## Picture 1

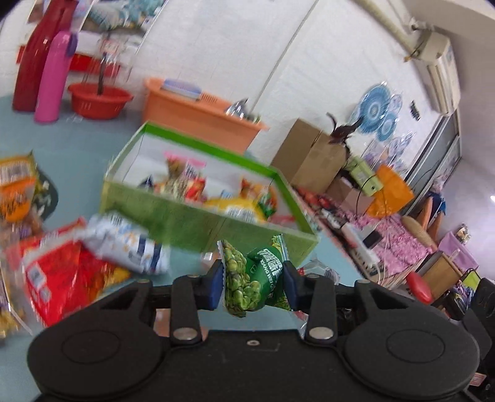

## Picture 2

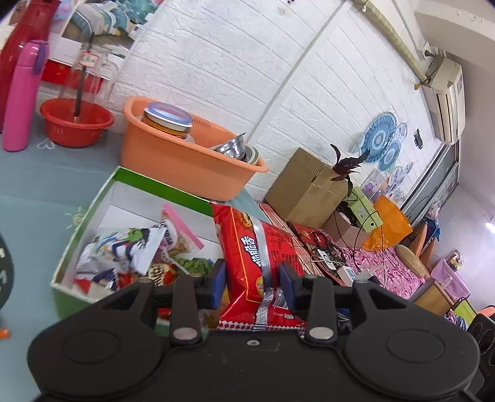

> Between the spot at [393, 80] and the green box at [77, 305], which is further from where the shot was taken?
The spot at [393, 80] is farther.
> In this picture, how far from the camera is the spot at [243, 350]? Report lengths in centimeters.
Looks like 5.4cm.
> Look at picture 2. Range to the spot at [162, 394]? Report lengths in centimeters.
The spot at [162, 394] sits about 3.6cm away.
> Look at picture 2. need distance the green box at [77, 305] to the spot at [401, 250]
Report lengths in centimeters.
Around 201.5cm.
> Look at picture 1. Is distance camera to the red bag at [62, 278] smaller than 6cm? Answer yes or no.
No.
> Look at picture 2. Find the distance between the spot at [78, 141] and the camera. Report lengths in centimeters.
Around 33.7cm.
